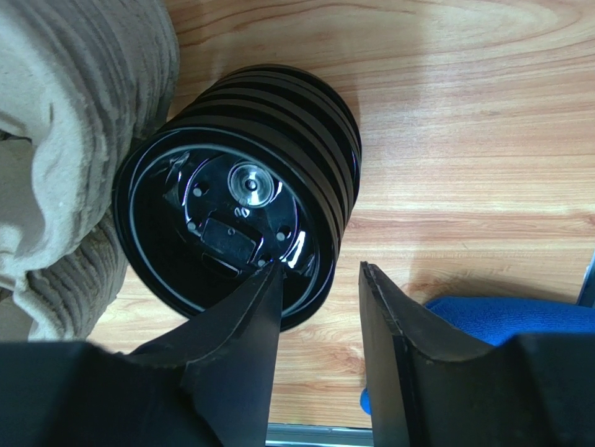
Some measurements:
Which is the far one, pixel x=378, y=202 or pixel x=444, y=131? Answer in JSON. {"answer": "pixel x=378, y=202"}
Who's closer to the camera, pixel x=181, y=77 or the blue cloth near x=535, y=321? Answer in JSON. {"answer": "pixel x=181, y=77"}
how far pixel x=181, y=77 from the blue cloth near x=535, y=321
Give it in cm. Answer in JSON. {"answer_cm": 25.5}
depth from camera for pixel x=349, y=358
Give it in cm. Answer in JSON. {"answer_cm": 33.5}
